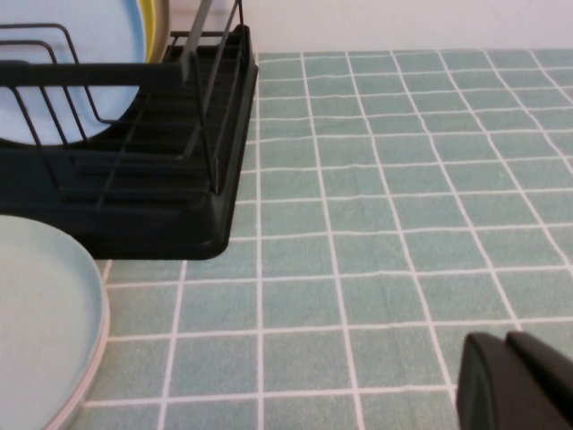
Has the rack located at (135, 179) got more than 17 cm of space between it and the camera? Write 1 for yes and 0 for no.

1

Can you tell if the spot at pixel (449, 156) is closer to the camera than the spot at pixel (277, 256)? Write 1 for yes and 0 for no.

0

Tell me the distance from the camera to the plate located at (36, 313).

32.7 cm.

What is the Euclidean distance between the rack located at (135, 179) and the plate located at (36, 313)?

10.9 cm.

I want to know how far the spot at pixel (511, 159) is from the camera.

45.0 cm.

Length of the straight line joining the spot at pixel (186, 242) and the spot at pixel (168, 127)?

13.1 cm.

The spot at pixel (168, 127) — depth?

45.0 cm.

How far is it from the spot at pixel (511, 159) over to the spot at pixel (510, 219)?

7.6 cm.

